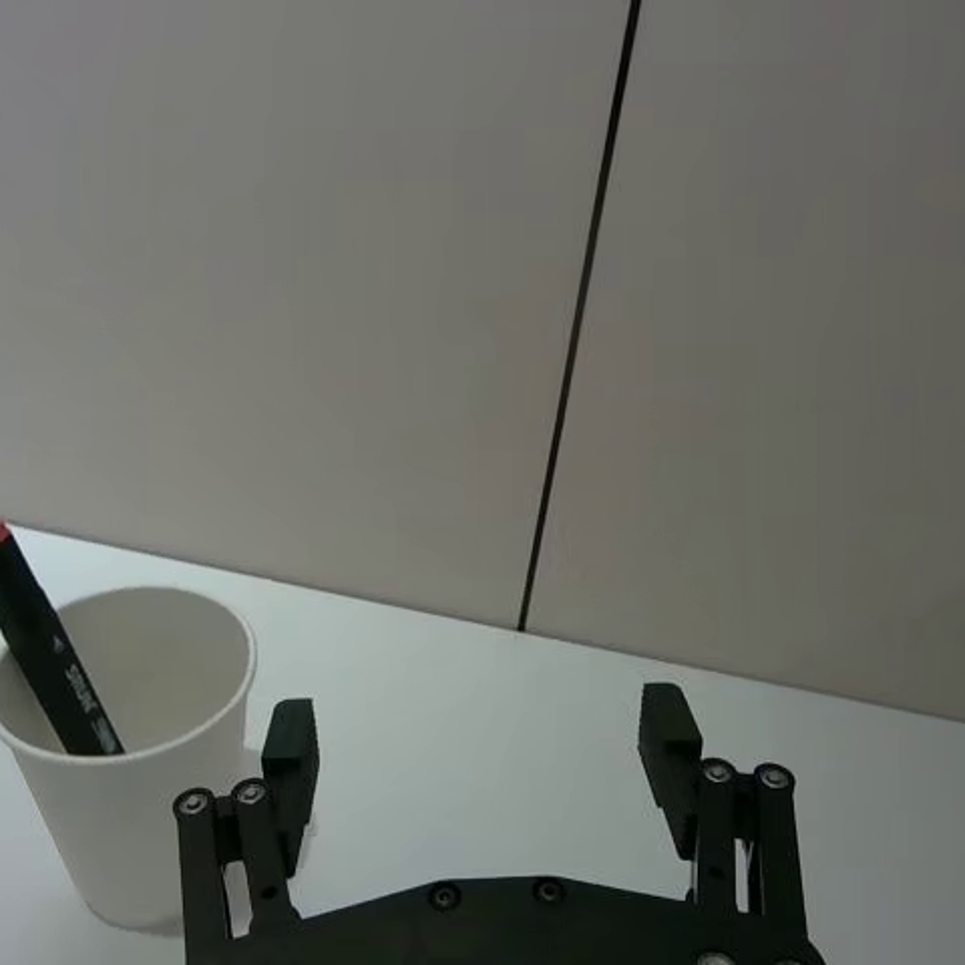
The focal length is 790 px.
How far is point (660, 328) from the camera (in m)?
0.373
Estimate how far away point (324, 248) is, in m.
0.386
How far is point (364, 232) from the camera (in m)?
0.378
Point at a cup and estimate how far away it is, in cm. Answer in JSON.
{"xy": [151, 805], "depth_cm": 26.0}
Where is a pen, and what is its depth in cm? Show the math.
Location: (31, 634)
Opposite edges: (12, 656), (62, 632)
Apparent size = sqrt((62 - 12)**2 + (656 - 632)**2) = 55 px
Actual size ~ 1.8 cm
Distance = focal length * actual size / apparent size = 790 * 1.8 / 55 = 25.9 cm
